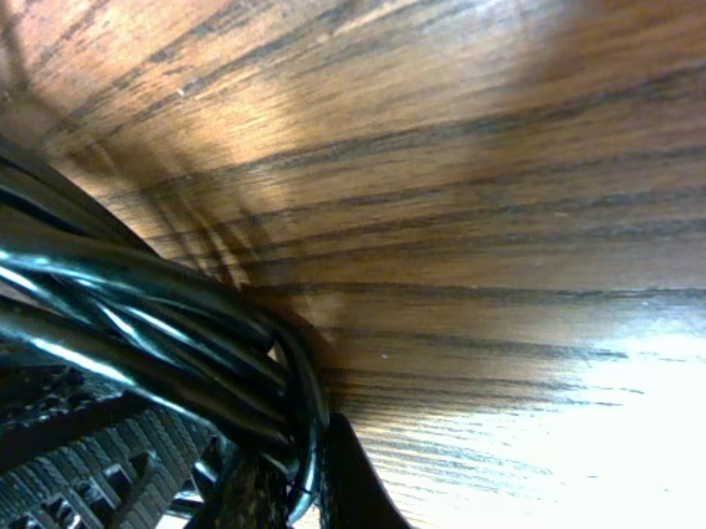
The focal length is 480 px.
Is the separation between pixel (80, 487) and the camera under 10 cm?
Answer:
Yes.
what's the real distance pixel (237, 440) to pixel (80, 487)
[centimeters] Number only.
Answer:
2.7
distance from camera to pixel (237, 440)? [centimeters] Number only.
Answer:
7.9
